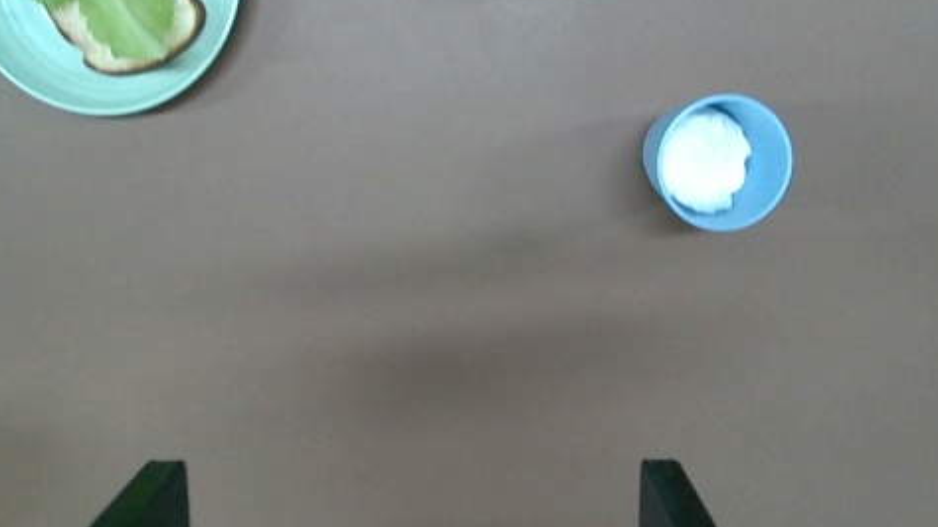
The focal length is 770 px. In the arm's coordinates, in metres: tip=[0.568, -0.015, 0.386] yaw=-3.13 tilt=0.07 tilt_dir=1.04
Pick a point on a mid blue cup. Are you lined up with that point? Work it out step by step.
Mid blue cup: at (768, 169)
Where the gripper would land: (470, 193)
Gap right in the picture ~ 0.188 m
Gap up in the picture ~ 0.023 m
Picture right, in the arm's axes = (cos(yaw), sin(yaw)) = (cos(-3.13), sin(-3.13)) = (-1.000, -0.012)
Picture up, in the arm's axes = (-sin(yaw), cos(yaw)) = (0.012, -1.000)
Move = gap right * picture right + gap up * picture up = 0.188 * (-1.000, -0.012) + 0.023 * (0.012, -1.000) = (-0.188, -0.025) m
New position = tip + move = (0.568, -0.015) + (-0.188, -0.025) = (0.380, -0.040) m
Length of the move = sqrt((-0.188)**2 + (-0.025)**2) = 0.190 m
Lined up (within 0.02 m)? 0.190 >= 0.02, so no
